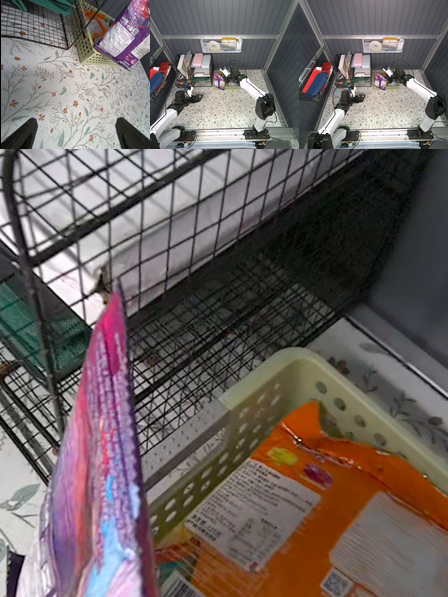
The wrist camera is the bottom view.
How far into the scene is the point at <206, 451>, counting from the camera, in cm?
That's 30.3 cm.

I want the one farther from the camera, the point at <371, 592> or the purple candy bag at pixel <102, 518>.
The point at <371, 592>, by depth.

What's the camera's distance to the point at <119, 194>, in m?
I'd say 0.208 m.

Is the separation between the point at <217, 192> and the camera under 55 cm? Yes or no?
yes

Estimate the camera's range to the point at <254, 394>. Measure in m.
It's about 0.309 m away.

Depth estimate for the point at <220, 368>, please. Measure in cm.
I'd estimate 41.4 cm.

